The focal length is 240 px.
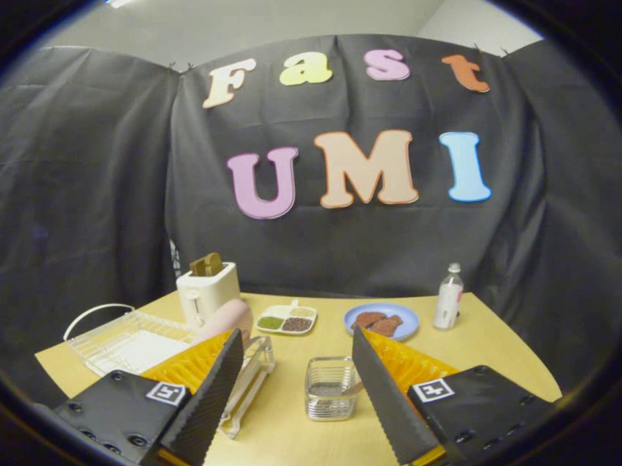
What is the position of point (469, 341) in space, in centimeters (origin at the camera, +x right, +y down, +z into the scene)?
(38.5, 29.4, 41.9)

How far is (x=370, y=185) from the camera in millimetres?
840

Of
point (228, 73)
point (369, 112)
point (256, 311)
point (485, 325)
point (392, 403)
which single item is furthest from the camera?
point (228, 73)

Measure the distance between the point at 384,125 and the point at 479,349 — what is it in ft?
2.92

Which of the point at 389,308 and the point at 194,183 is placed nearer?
the point at 389,308

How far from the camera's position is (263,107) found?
940 mm

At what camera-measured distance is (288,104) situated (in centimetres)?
90.8

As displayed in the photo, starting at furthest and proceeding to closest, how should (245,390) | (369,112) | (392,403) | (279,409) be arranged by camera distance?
(369,112), (245,390), (279,409), (392,403)

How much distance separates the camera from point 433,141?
0.75 metres

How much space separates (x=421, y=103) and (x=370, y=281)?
0.85 metres

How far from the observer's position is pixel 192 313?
0.54 metres

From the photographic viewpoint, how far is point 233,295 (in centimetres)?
67.0

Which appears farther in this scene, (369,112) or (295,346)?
(369,112)

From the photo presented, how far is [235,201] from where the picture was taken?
0.99 metres

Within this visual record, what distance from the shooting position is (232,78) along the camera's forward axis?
93.6 cm

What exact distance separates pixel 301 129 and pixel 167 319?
94.2 cm

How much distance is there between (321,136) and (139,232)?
3.078 ft

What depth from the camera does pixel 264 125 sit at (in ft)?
3.09

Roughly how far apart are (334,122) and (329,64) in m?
0.40

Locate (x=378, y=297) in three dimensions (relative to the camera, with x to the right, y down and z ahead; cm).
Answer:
(26.5, 28.4, 86.6)

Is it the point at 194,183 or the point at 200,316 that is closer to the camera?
the point at 200,316

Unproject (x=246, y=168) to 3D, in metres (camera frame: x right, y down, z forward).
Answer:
(-0.273, -0.322, 0.961)

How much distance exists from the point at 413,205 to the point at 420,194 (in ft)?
0.17
